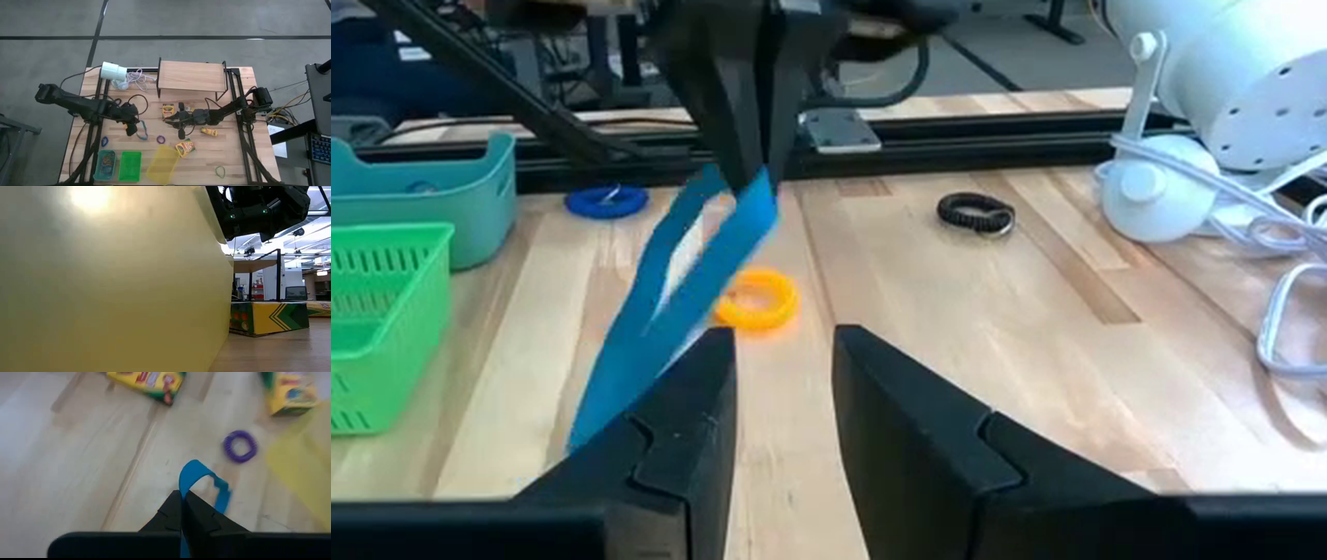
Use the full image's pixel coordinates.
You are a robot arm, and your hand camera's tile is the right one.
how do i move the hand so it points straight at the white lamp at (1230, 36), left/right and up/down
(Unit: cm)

Right: 27.2 cm, then up: 3.6 cm.

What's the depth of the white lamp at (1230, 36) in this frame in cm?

Roughly 37.7 cm.

